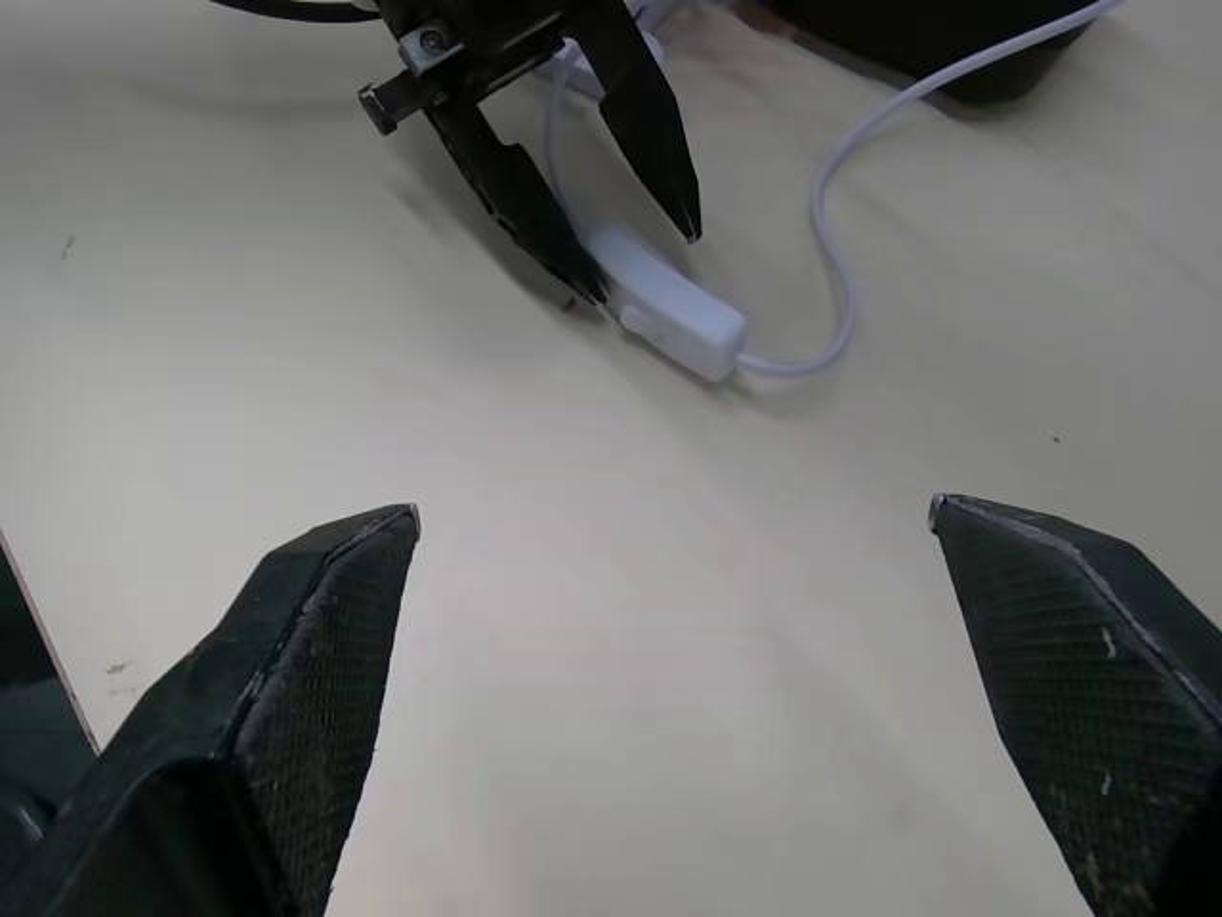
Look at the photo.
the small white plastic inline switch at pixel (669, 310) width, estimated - 0.022 metres
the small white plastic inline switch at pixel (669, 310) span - 0.057 metres
